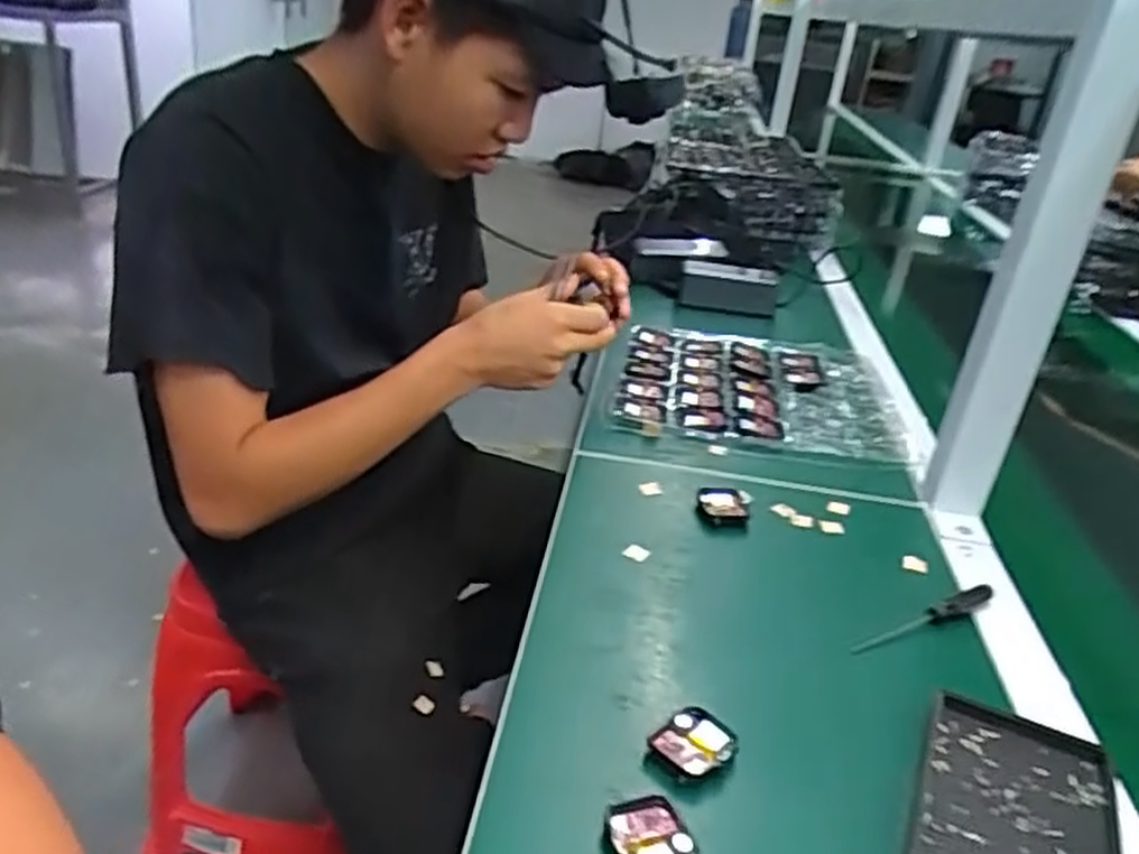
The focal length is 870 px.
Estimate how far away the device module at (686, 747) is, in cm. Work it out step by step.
Edges: (667, 718), (723, 767)
Real span across the view ~ 4.0 cm
Apparent span = sqrt((723 - 667)**2 + (767 - 718)**2) = 74 px
Distance from the camera = focal length * real span / apparent span = 870 * 4.0 / 74 = 47.0 cm
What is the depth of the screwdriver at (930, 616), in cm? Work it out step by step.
Edges: (854, 654), (992, 588)
Real span across the view ~ 10.3 cm
Apparent span = sqrt((992 - 854)**2 + (654 - 588)**2) = 153 px
Distance from the camera = focal length * real span / apparent span = 870 * 10.3 / 153 = 58.6 cm
